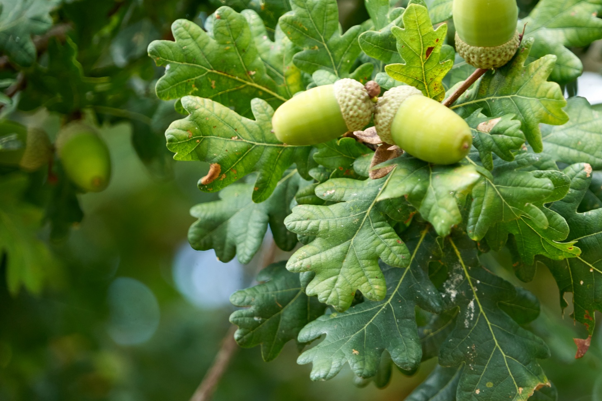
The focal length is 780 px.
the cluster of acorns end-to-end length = 3.0in
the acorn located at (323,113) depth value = 8.8in
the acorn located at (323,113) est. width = 0.6in
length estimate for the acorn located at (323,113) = 1.2in
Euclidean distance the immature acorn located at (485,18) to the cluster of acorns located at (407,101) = 1.3in
